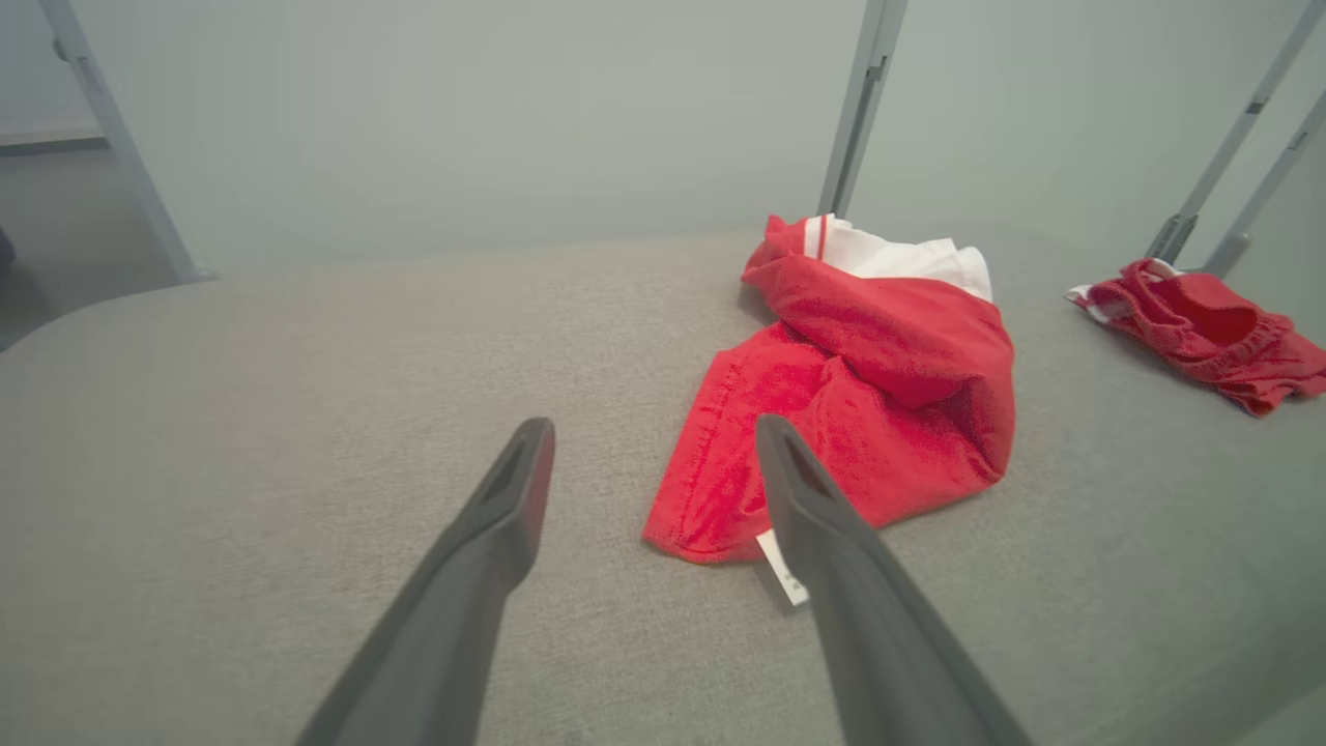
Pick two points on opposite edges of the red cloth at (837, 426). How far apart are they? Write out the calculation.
Real size ≈ 16.3 cm
Edge pixels: (705, 375), (989, 485)
Apparent size = √((989 - 705)² + (485 - 375)²) = 305 px
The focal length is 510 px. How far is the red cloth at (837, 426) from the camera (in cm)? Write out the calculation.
Depth = focal length · real size / apparent size = 510 · 16.3 / 305 = 27.3 cm
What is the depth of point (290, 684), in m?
0.188
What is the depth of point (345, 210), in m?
0.698
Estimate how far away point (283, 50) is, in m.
0.569
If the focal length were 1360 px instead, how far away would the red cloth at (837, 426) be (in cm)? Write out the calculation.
Depth = focal length · real size / apparent size = 1360 · 16.3 / 305 = 72.7 cm
